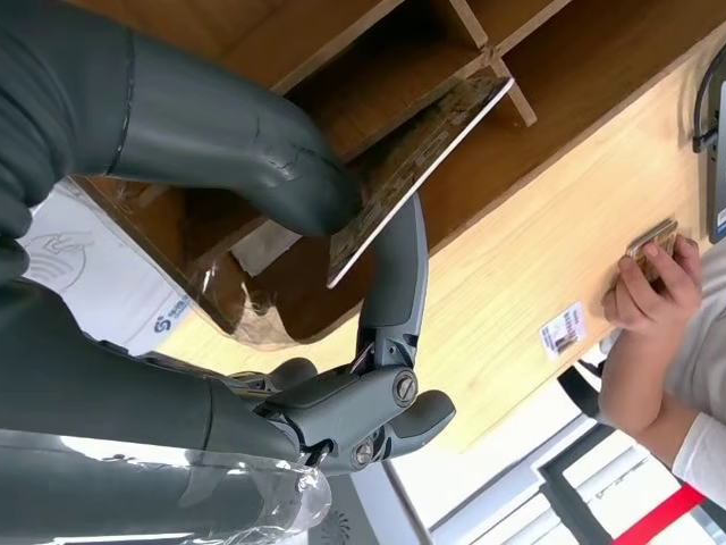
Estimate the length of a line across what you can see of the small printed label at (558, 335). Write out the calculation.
Physical size ≈ 5.4 cm
Edges: (544, 346), (583, 317)
Apparent size = √((583 − 544)² + (346 − 317)²) = 49 px
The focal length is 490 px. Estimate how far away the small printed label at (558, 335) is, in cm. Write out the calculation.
Distance = focal length × physical size / apparent size = 490 × 5.4 / 49 = 54.0 cm
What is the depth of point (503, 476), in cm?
326.5
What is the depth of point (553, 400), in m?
2.863
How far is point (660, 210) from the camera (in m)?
0.470
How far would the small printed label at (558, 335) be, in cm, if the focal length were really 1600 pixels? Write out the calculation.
Distance = focal length × physical size / apparent size = 1600 × 5.4 / 49 = 176.3 cm
